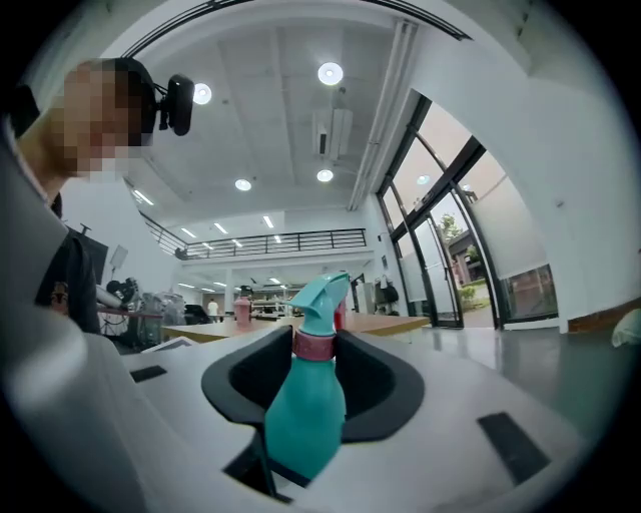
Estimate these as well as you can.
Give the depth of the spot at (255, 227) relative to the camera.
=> 239.3 in
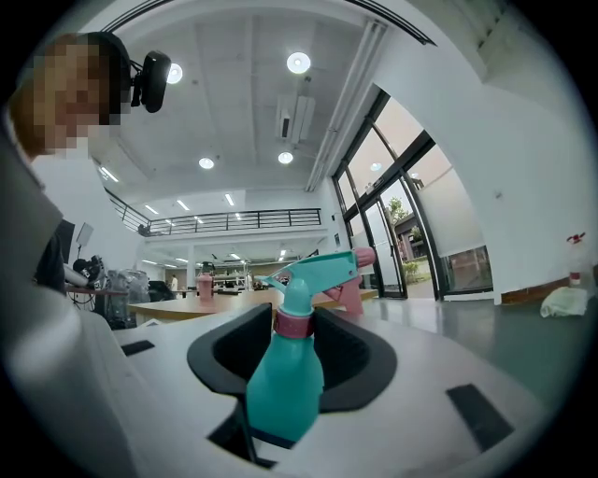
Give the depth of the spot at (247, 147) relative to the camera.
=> 155.4 in
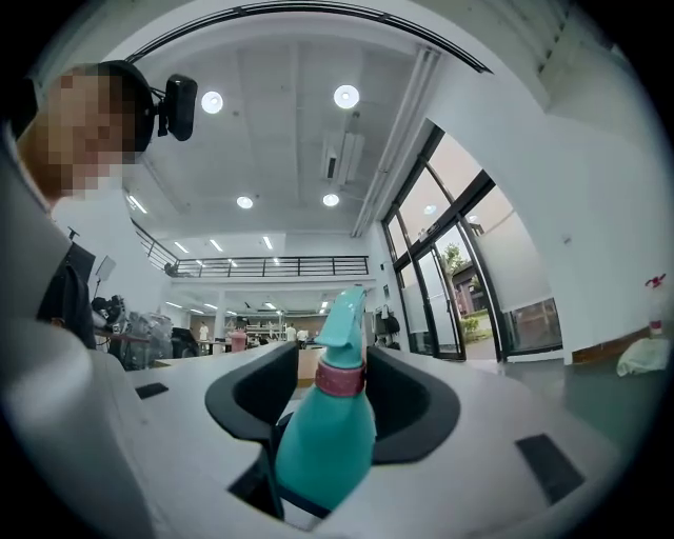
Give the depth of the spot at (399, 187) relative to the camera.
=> 149.1 in
